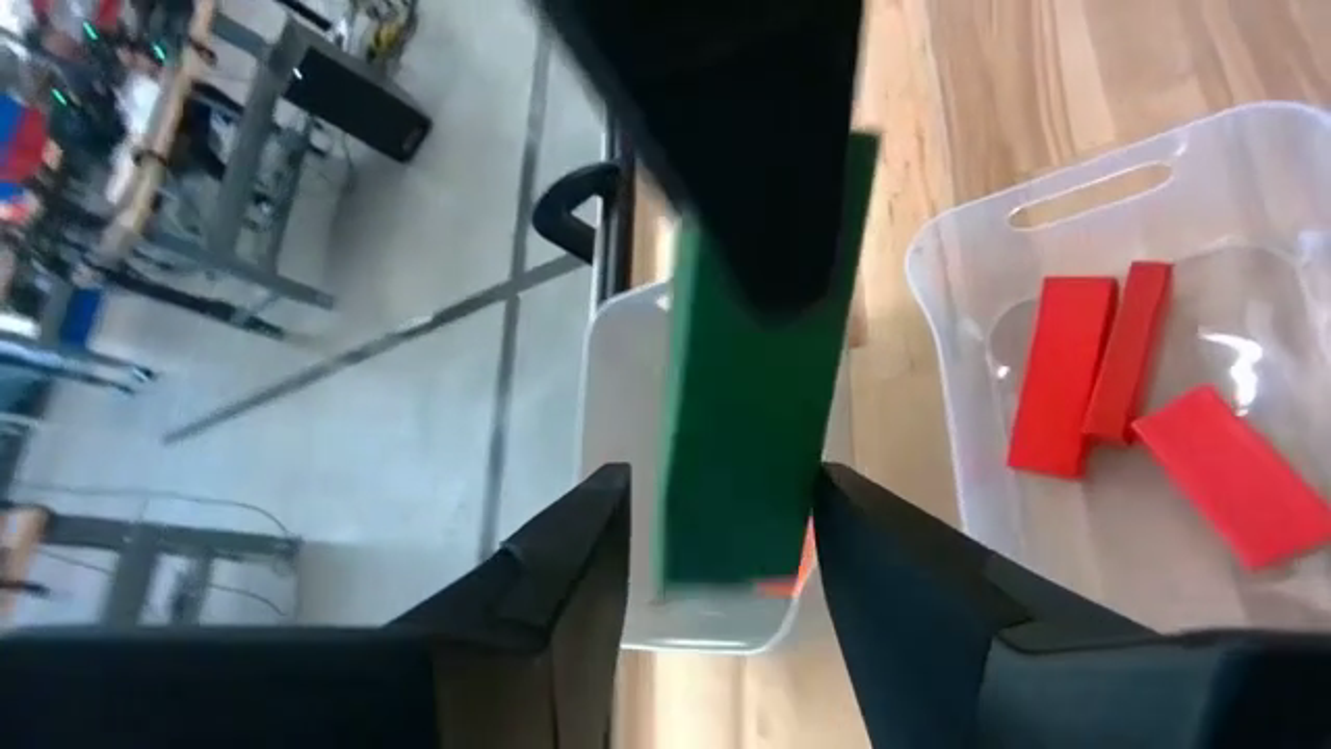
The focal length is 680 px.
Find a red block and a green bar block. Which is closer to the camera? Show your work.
Red block: pixel (1232, 475), depth: about 23.6 cm
Green bar block: pixel (751, 377), depth: about 9.2 cm
Compare the depths: 9.2 < 23.6
Closer to the camera: green bar block
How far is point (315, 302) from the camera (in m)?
3.144
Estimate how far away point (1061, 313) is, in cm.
30.0
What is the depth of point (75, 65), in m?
2.486
